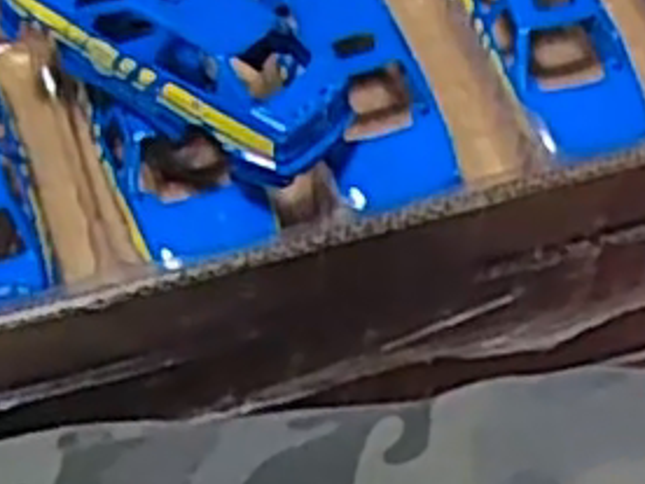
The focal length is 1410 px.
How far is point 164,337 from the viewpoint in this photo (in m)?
0.490

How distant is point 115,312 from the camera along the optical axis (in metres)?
0.471

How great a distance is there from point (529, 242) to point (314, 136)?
0.324 feet

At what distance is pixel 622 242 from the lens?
0.540m

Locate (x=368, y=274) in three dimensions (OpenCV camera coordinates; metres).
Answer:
(0.016, 0.012, 0.500)

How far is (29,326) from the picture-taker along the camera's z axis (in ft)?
1.524

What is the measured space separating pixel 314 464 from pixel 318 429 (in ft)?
0.068

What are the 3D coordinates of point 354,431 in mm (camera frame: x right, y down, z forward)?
(10, 59, 444)

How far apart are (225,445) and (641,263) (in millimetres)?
195

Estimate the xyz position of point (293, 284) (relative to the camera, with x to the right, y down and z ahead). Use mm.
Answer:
(-10, 14, 488)

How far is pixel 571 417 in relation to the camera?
0.433 m

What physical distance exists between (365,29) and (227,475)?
0.610 feet

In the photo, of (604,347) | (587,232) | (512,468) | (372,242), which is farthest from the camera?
(604,347)

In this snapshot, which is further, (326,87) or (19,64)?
(19,64)

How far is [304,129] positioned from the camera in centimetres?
46.9

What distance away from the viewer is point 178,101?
474mm

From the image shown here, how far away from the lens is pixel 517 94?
0.536m

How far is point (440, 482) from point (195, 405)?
14.8 centimetres

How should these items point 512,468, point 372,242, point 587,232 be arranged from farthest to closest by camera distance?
point 587,232
point 372,242
point 512,468

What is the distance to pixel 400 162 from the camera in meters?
0.515

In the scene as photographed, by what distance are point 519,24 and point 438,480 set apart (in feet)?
0.667

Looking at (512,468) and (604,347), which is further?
(604,347)

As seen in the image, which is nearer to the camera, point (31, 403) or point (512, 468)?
point (512, 468)
